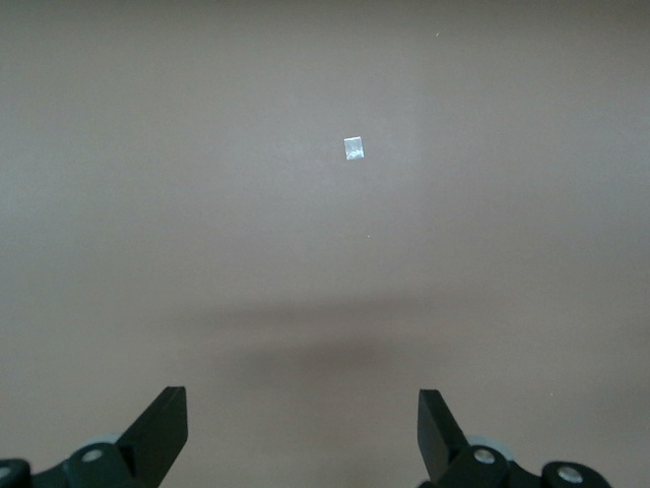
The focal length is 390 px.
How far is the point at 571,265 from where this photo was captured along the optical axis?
0.57 m

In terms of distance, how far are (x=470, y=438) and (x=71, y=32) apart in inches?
32.01

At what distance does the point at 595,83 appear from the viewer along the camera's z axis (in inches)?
21.67

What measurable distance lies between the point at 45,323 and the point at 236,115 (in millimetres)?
408

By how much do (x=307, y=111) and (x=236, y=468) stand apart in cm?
53.4

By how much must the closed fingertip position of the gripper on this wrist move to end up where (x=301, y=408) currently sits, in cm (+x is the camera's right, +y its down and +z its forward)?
(-3.0, 17.4, 41.8)

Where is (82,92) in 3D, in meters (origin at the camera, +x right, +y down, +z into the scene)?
(-0.339, -0.216, 0.539)

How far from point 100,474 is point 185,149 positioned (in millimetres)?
511

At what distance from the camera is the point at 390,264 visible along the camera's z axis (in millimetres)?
566

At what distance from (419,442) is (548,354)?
532 millimetres

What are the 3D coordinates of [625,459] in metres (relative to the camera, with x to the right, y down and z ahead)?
(0.453, 0.321, 0.597)

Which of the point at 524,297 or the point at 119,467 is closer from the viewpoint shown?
the point at 119,467

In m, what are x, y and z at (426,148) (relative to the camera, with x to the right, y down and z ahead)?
(0.138, -0.140, 0.554)

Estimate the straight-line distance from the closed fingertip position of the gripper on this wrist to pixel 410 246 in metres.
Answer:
0.43

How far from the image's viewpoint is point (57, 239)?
21.86 inches

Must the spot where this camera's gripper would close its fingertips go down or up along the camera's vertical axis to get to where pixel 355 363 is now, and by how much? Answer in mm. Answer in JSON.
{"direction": "down", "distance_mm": 106}

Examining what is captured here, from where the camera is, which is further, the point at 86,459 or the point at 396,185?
the point at 396,185

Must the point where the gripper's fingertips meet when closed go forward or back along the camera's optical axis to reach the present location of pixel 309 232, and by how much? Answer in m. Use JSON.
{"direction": "forward", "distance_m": 0.396}

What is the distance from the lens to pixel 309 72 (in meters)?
0.54

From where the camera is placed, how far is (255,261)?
562 mm

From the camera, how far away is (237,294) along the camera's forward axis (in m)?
0.57

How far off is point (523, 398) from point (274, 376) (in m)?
0.37

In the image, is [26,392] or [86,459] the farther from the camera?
[26,392]

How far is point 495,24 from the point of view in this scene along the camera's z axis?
0.54m

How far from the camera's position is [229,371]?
57.5cm
